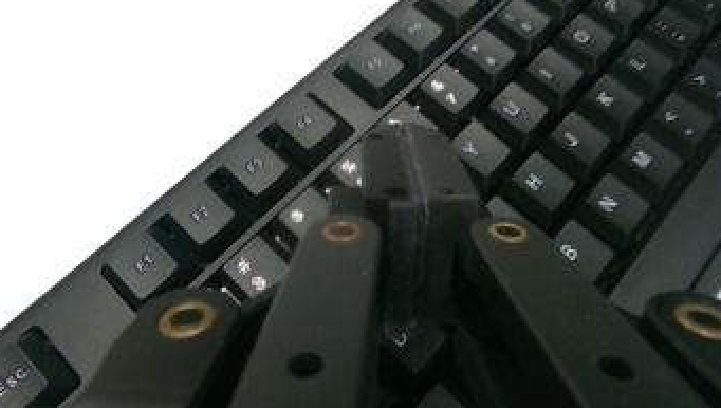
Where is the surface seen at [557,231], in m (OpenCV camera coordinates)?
(0.053, 0.007, 0.123)

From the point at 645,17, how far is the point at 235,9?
0.146 m

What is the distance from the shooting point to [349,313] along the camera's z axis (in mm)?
61

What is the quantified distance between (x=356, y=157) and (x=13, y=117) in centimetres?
12.0

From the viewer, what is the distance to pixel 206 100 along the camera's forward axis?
15.9 centimetres

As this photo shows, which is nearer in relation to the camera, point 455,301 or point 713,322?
point 713,322

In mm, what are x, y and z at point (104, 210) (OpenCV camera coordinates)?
(-79, 2, 143)

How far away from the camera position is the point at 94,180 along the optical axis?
0.480 feet

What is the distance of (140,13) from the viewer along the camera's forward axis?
174 millimetres

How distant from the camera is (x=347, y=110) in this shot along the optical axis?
136 millimetres

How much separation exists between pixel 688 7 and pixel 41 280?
8.69 inches

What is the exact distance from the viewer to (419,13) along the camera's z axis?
0.145m

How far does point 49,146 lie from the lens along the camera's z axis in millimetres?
151

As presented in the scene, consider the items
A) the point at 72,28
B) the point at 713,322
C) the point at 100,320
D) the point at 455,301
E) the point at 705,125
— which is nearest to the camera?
the point at 713,322

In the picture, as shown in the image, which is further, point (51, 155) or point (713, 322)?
point (51, 155)

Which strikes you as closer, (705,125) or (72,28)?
(705,125)

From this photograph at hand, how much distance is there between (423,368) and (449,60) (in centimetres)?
9.2

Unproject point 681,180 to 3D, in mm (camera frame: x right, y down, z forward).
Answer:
(94, -7, 132)

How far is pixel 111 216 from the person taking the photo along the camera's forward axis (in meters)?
0.142

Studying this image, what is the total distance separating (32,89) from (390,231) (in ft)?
0.482

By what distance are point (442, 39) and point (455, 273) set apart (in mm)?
88

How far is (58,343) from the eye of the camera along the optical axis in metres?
0.111

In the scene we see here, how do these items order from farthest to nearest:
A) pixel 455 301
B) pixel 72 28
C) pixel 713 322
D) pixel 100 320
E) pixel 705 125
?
pixel 72 28
pixel 705 125
pixel 100 320
pixel 455 301
pixel 713 322
